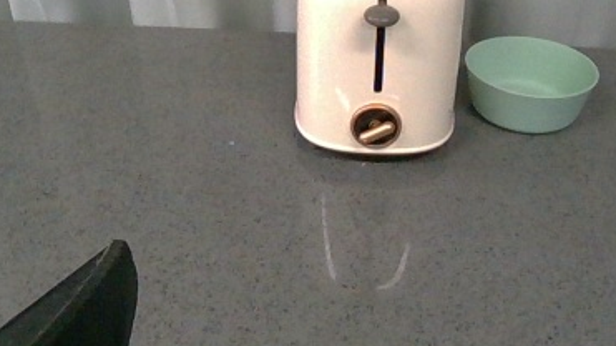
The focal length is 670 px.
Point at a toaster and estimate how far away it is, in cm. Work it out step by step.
Pixel: (381, 10)
Opposite edges: (298, 26), (461, 30)
Span in the image = √((461 − 298)² + (30 − 26)²) = 163 px
Physical span ≈ 12.2 cm
Depth = focal length × physical span / span in the image = 670 × 12.2 / 163 = 50.1 cm
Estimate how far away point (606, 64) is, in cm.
72.4
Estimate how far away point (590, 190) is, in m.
0.526
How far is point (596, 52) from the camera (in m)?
0.750
